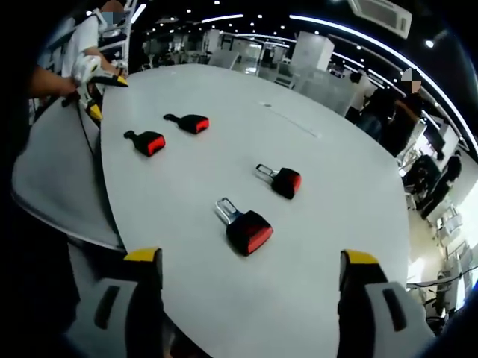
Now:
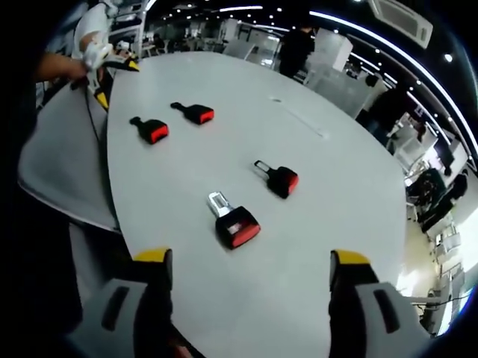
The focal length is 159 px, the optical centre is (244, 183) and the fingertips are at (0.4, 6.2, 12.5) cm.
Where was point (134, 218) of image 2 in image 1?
[136, 228]
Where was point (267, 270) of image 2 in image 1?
[284, 272]
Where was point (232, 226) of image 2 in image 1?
[245, 232]
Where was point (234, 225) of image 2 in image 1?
[246, 230]
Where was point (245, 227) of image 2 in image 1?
[258, 231]
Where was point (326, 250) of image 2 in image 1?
[336, 248]
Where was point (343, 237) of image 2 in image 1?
[350, 234]
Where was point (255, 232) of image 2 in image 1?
[268, 235]
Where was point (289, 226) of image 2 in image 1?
[298, 226]
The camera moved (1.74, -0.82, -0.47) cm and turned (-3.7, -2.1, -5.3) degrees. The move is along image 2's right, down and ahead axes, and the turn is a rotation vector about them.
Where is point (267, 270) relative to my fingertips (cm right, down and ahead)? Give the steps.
Match in image 1: (284, 272)
Lens distortion: too large to triangulate
Depth by eye ≈ 19.4 cm
Right of the camera ≈ 3.2 cm
Down from the camera ≈ 12.0 cm
Offset = (right, down, depth) - fingertips = (3.2, 12.0, 19.4) - (0.4, 6.2, 12.5) = (2.8, 5.8, 6.9) cm
Between the fingers? no
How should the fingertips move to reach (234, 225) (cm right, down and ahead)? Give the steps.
Match in image 1: (246, 230)
Lens distortion: small
Without the rotation = (246, 230) rotated by (3.7, 2.1, 5.3) degrees = (248, 219)
Disparity in x = 248 - 234 = 14 px
Pixels from centre = 248 - 244 = 4 px
Depth = (focal length × move right - pixels from centre × move ahead) / disparity = (159 × 1.74 - 4 × (-0.47)) / 14 = (276.66 - (-1.88)) / 14 = 278.54 / 14 = 19.9 cm
Right of the camera ≈ -1.4 cm
Down from the camera ≈ 5.4 cm
Offset = (right, down, depth) - fingertips = (-1.4, 5.4, 19.9) - (0.4, 6.2, 12.5) = (-1.8, -0.8, 7.4) cm
Between the fingers? no
